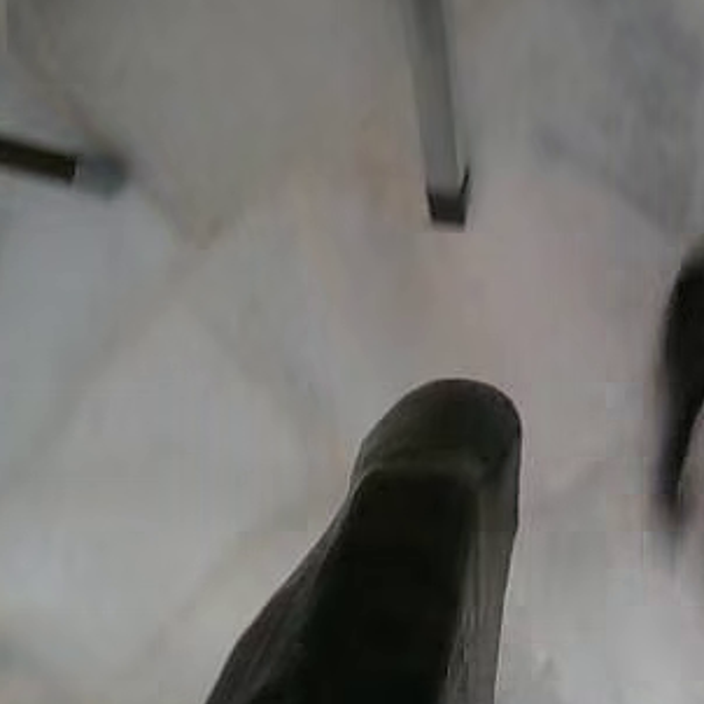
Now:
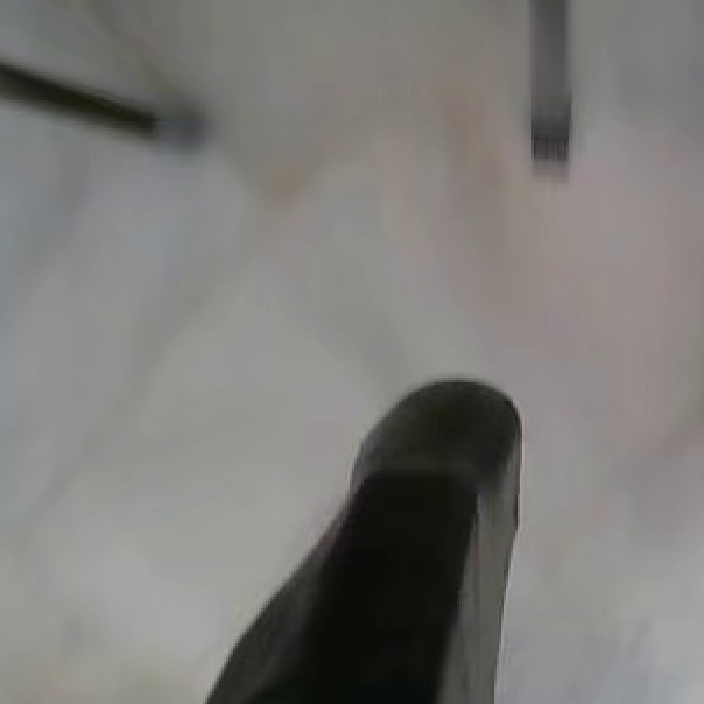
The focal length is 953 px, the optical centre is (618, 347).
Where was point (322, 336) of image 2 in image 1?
[239, 381]
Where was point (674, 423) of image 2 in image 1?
[580, 475]
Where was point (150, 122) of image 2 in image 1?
[68, 165]
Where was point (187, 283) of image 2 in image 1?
[107, 324]
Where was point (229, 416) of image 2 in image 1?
[147, 454]
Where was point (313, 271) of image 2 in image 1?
[231, 317]
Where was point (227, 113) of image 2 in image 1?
[147, 160]
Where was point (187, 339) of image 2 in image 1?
[107, 379]
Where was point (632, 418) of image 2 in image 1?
[540, 469]
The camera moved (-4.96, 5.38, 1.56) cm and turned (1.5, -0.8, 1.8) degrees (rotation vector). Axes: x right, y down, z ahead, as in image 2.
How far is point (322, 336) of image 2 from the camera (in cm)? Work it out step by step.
Match in image 1: (239, 381)
Lens distortion: small
Corrected for the turn = (239, 381) rotated by (-1.5, 0.8, -1.8) degrees = (255, 417)
Disparity in y = 417 - 336 = 81 px
Pixels from centre = 417 - 347 = 70 px
Depth = (focal length · move down - pixels from centre · move ahead) / disparity = (953 · 5.38 - 70 · 1.56) / 81 = (5127.14 - 109.2) / 81 = 5017.94 / 81 = 61.9 cm
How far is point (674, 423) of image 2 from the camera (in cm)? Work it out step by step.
Match in image 1: (580, 475)
Lens distortion: small
Corrected for the turn = (580, 475) rotated by (-1.5, 0.8, -1.8) degrees = (598, 501)
Disparity in y = 501 - 423 = 78 px
Pixels from centre = 501 - 347 = 154 px
Depth = (focal length · move down - pixels from centre · move ahead) / disparity = (953 · 5.38 - 154 · 1.56) / 78 = (5127.14 - 240.24) / 78 = 4886.9 / 78 = 62.7 cm
